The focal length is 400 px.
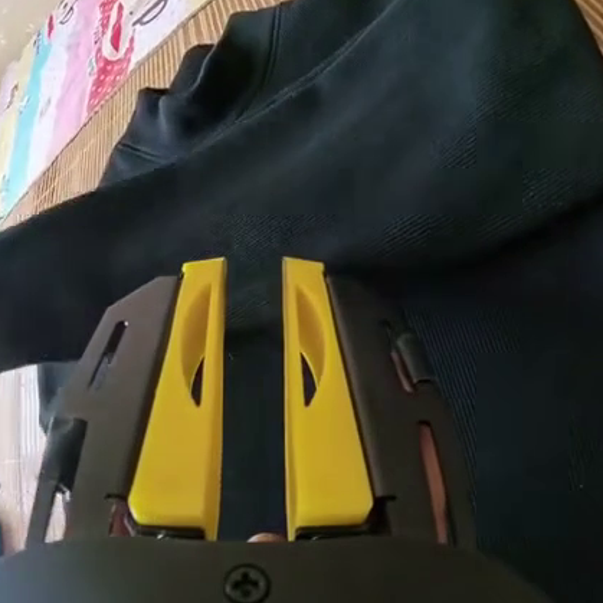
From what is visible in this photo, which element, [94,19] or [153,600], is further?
[94,19]

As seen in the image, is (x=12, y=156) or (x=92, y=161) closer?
(x=92, y=161)

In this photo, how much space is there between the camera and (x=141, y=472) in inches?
2.53

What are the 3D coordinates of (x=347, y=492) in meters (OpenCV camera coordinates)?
(0.009, 0.033, 0.067)

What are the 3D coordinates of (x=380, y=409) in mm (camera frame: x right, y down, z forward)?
(16, 22, 80)

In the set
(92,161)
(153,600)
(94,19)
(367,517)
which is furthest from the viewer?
(94,19)

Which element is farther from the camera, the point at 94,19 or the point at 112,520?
the point at 94,19

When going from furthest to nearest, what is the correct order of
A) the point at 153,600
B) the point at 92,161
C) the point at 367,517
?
the point at 92,161 → the point at 367,517 → the point at 153,600

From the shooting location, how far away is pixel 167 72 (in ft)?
1.353

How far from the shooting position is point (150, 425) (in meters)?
0.071

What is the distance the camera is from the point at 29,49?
0.967m

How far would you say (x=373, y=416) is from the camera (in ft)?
0.257

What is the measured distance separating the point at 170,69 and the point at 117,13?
386 millimetres

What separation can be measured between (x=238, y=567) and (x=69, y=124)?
0.725 m

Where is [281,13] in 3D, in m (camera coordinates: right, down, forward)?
(-0.011, -0.242, 0.290)

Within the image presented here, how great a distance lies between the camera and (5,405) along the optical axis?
47.7cm

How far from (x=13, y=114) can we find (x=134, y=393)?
3.883 ft

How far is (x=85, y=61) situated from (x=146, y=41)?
24.4 centimetres

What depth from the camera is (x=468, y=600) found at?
0.046 metres

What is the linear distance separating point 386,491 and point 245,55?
0.339m

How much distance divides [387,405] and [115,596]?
5.9cm

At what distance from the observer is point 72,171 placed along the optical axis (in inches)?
19.62

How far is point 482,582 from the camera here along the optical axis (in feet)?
0.159
